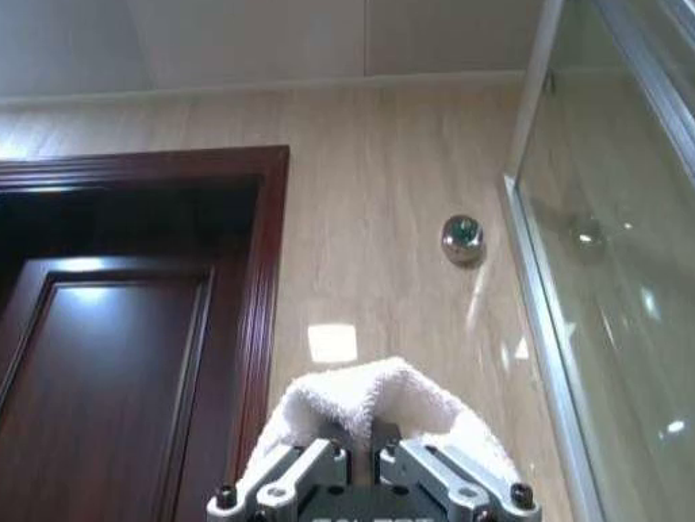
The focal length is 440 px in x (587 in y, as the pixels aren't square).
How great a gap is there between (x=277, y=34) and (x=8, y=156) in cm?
76.7

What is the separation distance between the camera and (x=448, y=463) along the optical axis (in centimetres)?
15.6

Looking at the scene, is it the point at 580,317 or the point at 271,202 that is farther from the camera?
the point at 271,202

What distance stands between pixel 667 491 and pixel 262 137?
3.194 feet

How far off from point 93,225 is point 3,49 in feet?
1.529

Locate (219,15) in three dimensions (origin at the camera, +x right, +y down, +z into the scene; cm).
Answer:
(-32.6, -46.7, 112.7)

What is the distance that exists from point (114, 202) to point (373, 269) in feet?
2.196

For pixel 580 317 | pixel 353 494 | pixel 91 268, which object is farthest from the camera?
pixel 91 268

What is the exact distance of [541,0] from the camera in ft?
3.553

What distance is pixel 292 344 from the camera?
32.97 inches

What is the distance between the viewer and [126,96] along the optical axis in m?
1.257

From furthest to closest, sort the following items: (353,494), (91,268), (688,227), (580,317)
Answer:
(91,268) > (580,317) > (688,227) > (353,494)

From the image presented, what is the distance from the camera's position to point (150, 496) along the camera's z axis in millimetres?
802

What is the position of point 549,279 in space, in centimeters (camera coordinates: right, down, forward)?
(38.5, 2.7, 84.2)

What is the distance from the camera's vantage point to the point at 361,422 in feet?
0.621

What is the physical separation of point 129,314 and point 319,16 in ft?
2.363

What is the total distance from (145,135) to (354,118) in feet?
1.838

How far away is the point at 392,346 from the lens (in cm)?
82.6

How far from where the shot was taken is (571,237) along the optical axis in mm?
810

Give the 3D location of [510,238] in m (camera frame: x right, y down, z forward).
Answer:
(0.346, -0.035, 0.941)

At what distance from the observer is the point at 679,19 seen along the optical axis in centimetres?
52.1

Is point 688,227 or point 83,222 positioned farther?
point 83,222

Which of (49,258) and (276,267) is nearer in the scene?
(276,267)
